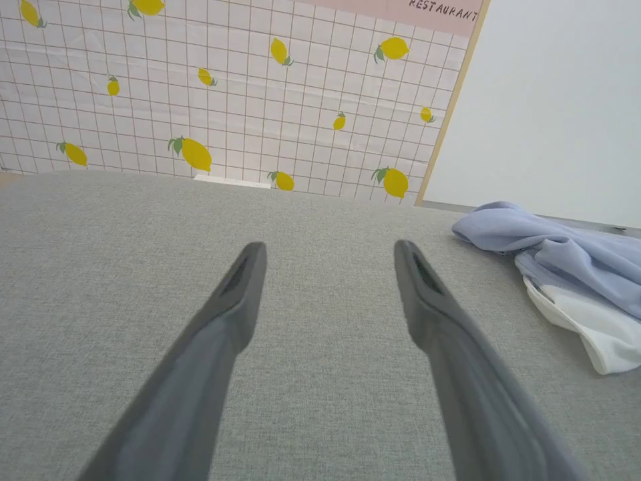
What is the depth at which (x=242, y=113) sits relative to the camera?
0.873 metres

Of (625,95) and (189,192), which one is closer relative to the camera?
(189,192)

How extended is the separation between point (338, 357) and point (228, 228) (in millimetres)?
187

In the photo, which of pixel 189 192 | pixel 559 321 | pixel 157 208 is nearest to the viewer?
pixel 559 321

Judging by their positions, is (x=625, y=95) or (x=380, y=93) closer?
(x=380, y=93)

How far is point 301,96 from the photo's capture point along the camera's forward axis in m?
0.857

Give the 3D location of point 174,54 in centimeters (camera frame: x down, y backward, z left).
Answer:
(-46.6, -78.6, 36.5)

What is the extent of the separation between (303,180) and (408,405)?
2.745ft

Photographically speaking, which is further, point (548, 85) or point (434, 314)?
point (548, 85)

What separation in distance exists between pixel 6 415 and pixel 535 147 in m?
1.427

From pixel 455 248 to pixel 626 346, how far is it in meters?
0.178

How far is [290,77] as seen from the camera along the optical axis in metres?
0.831

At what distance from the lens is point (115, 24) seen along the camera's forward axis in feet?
2.429

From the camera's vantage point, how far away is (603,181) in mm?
1243

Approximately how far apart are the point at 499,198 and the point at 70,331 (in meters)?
1.359

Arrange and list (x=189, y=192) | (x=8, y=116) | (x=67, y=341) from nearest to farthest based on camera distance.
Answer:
(x=67, y=341), (x=189, y=192), (x=8, y=116)

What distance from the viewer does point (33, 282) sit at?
24.9 centimetres

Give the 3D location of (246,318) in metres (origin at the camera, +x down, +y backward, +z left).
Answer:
(0.020, -0.085, 0.019)

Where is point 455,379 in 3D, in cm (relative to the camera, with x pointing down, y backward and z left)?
(2.8, -6.6, -2.7)

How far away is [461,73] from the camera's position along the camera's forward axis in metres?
0.845

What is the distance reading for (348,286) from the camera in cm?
29.8

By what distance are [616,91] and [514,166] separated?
39.3 centimetres

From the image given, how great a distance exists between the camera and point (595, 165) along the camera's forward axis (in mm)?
1203
